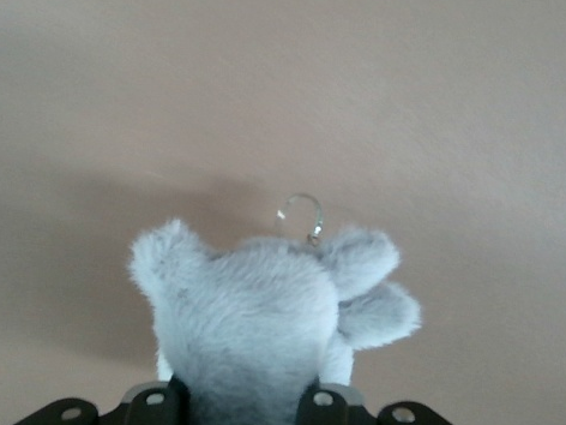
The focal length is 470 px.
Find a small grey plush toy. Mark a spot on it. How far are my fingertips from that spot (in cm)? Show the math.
Where the fingertips would meet: at (250, 381), depth ≈ 16.4 cm
Small grey plush toy: at (264, 317), depth ≈ 12.2 cm
Ahead = object depth - fingertip depth = 12.2 - 16.4 = -4.2 cm
Right of the fingertips ≈ 0.6 cm
Down from the fingertips ≈ -3.3 cm
Total distance = √(ahead² + right² + down²) = √((-4.2)² + 0.6² + (-3.3)²) = 5.4 cm
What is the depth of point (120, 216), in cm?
22.3
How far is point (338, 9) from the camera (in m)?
0.220
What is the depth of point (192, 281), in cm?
12.9
